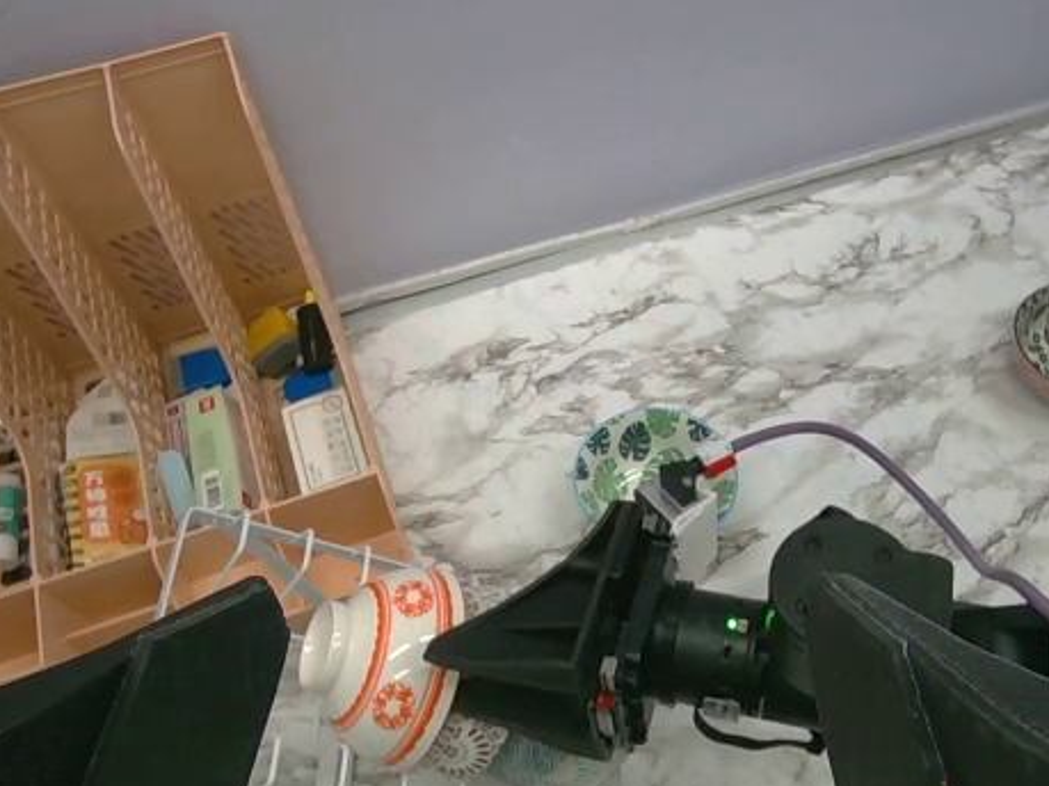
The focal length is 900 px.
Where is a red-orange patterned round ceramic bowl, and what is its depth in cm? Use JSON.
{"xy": [378, 659], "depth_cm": 45.2}
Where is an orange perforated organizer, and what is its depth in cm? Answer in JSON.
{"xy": [76, 311], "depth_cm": 61.8}
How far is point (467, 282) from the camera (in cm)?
84.5
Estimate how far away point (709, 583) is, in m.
0.682
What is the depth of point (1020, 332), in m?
0.740
